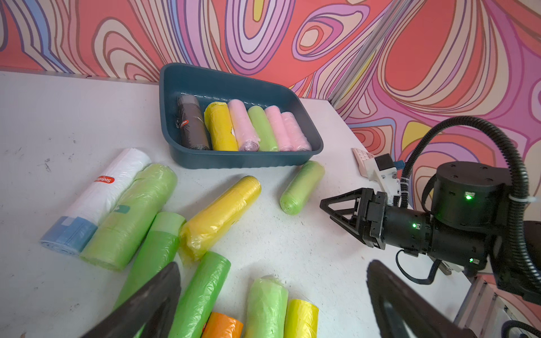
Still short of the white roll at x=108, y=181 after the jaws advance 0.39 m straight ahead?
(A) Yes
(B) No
(B)

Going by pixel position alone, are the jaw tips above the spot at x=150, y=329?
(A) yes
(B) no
(A)

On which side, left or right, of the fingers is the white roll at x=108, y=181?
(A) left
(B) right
(A)

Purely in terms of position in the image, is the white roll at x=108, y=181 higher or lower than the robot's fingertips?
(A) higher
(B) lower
(A)

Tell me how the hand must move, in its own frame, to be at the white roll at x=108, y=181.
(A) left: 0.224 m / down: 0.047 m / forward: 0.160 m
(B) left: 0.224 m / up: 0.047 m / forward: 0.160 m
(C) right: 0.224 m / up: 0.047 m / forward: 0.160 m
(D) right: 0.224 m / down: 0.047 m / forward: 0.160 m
(A)

